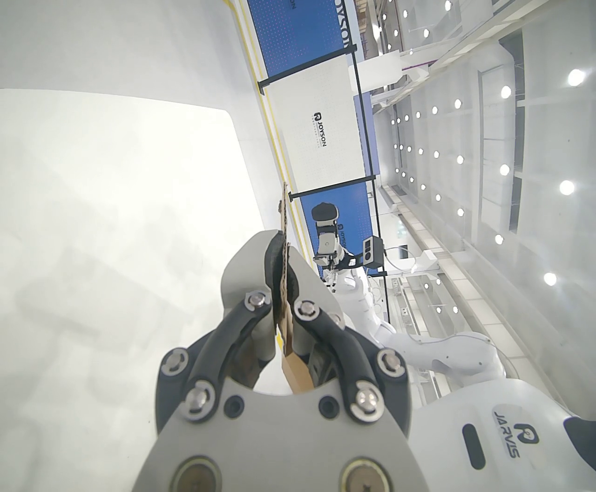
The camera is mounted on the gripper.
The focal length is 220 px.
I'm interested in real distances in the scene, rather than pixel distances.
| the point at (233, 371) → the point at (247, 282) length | 0.039 m |
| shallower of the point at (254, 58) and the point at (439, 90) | The point at (254, 58) |
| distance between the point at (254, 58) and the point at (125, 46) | 2.202 m |
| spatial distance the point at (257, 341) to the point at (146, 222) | 0.326 m |
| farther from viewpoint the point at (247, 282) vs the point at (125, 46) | The point at (125, 46) |
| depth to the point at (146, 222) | 0.335 m |
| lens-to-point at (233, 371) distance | 0.074 m |
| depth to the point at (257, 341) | 0.089 m |
